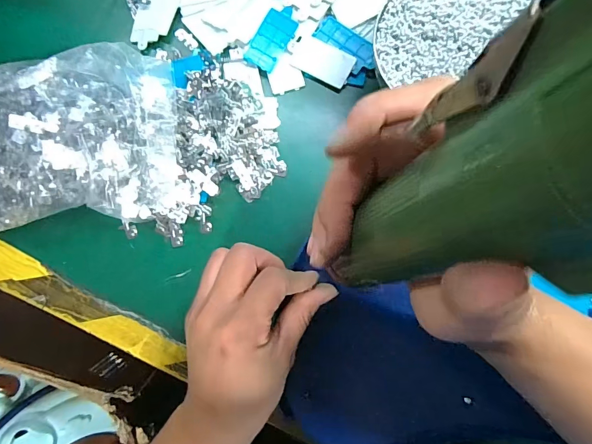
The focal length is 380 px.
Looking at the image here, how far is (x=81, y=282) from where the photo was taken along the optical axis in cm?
33.6

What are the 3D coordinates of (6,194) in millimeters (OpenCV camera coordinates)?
(-260, -25, 313)

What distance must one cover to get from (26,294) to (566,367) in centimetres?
40.6

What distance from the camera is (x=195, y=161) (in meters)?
0.35

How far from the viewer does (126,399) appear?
45.8cm

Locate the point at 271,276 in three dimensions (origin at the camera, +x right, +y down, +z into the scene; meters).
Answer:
(-0.017, 0.034, 0.234)

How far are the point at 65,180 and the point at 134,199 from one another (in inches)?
2.45

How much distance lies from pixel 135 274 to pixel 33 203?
0.11 metres

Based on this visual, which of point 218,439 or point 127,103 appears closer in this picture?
point 218,439

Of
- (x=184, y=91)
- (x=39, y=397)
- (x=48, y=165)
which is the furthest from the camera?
(x=39, y=397)

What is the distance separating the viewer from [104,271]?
34.0cm

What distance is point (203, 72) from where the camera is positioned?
364mm

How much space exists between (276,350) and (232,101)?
0.777 ft

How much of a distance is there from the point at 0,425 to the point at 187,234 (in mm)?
499

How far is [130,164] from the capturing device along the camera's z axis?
332 millimetres

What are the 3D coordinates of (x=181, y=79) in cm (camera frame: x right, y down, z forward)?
(-11.4, -14.0, 35.8)

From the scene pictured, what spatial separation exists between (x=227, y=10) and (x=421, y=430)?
1.393ft

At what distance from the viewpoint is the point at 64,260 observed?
0.34 meters

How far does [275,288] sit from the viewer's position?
0.23 m

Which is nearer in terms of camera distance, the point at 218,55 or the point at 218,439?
the point at 218,439

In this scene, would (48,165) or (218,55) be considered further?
(218,55)

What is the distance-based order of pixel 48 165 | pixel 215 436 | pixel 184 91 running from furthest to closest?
pixel 184 91 → pixel 48 165 → pixel 215 436

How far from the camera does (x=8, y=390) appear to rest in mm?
593
